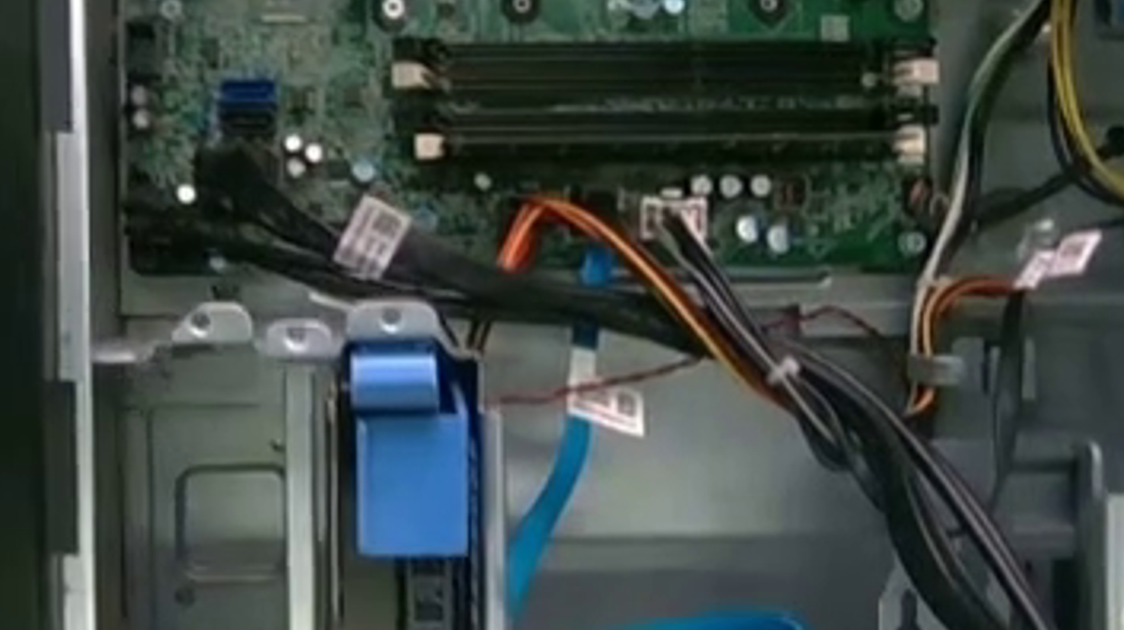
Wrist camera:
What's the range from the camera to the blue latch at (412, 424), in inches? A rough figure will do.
9 in, roughly.
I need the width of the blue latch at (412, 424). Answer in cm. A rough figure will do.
Roughly 2 cm.
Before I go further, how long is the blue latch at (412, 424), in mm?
around 40 mm
